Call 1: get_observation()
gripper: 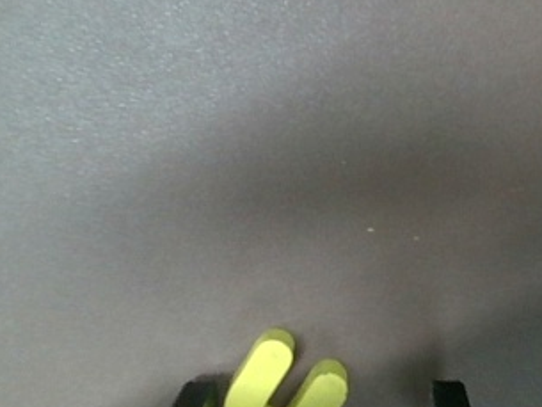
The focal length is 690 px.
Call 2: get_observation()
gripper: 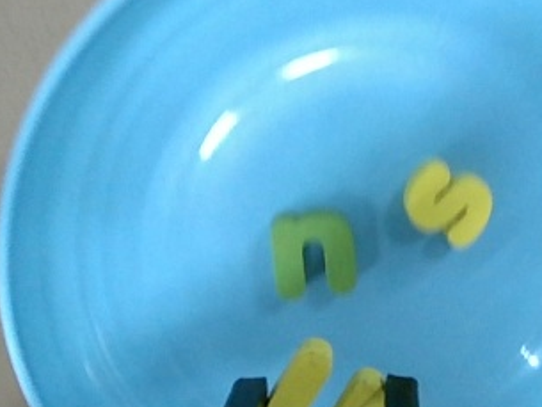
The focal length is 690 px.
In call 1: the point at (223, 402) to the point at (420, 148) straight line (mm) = 73
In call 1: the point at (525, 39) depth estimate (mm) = 146
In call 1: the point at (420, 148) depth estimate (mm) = 151
